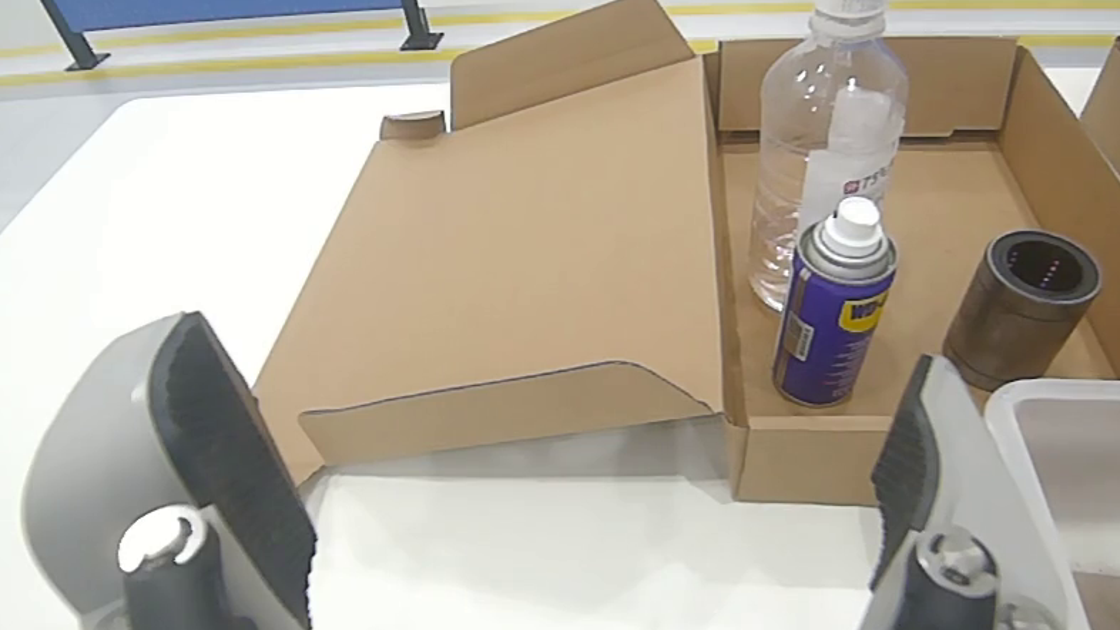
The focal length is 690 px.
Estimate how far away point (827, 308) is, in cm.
30.3
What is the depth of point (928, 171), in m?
0.471
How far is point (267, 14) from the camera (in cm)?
262.4
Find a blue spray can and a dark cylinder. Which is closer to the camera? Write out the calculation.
Blue spray can: pixel (844, 264), depth ~ 28.8 cm
Dark cylinder: pixel (1033, 285), depth ~ 33.2 cm
Comparison: 28.8 < 33.2
Closer: blue spray can
